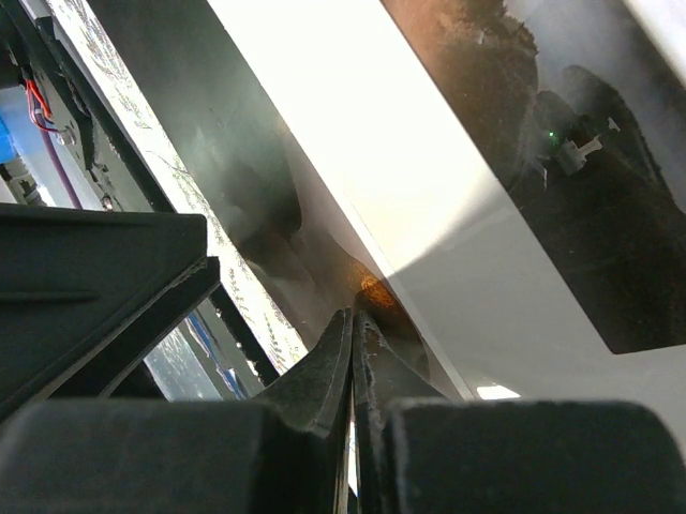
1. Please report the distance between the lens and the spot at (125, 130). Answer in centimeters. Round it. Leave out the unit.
27
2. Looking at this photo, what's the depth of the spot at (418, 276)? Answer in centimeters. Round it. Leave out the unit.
12
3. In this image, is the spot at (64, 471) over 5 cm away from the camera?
No
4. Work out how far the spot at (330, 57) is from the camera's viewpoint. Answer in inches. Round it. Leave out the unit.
4
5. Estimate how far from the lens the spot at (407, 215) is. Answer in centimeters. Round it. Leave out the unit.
11
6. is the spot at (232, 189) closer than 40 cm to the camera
Yes
